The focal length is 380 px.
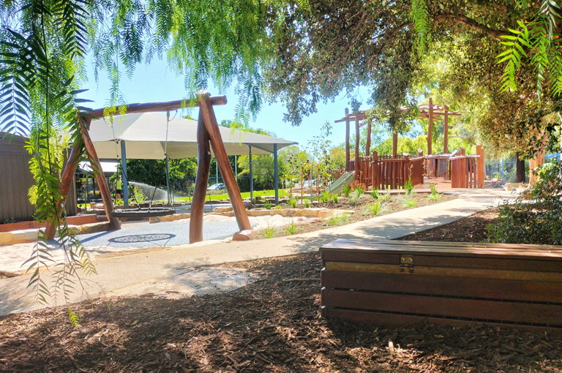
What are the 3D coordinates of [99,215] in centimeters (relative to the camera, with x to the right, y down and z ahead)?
(-554, 88, 1162)

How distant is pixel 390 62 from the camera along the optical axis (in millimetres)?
6062

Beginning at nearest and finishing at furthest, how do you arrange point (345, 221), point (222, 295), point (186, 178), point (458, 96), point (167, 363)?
1. point (167, 363)
2. point (222, 295)
3. point (345, 221)
4. point (458, 96)
5. point (186, 178)

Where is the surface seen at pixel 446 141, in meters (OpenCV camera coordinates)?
(8.19, -2.22, 18.80)

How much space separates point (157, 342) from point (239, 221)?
4.83m

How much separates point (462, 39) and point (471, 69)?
51.0 inches

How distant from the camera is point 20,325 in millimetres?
2557

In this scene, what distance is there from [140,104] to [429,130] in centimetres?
1358

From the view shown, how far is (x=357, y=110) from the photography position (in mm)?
6699

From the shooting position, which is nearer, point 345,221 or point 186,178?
point 345,221

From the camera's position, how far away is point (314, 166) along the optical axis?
12828mm

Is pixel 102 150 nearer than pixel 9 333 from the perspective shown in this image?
No

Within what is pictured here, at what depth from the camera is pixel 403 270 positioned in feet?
7.60

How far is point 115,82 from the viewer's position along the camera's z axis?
2158 millimetres

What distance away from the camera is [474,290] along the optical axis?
2.21 m

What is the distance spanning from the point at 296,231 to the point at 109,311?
4148 millimetres

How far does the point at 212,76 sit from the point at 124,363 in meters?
1.69

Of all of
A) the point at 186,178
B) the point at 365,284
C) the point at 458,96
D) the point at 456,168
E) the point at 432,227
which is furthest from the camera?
the point at 186,178

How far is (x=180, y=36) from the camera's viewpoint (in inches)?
88.4

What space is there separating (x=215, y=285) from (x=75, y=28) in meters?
2.37

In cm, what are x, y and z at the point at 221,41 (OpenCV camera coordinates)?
(-36, -87, 228)

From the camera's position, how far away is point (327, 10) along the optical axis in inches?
208
